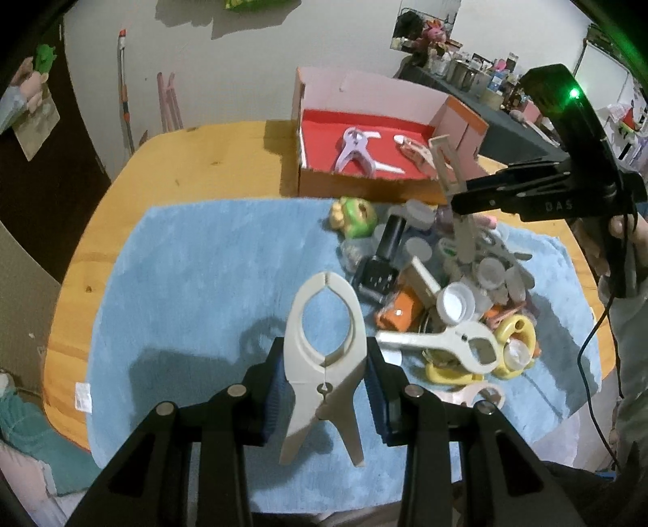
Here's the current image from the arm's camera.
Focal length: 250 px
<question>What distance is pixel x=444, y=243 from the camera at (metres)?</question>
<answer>0.252</answer>
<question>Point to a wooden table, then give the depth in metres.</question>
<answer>x=194, y=158, 0.313 metres</answer>
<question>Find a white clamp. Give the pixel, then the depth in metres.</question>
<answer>x=446, y=345, 0.170 metres</answer>
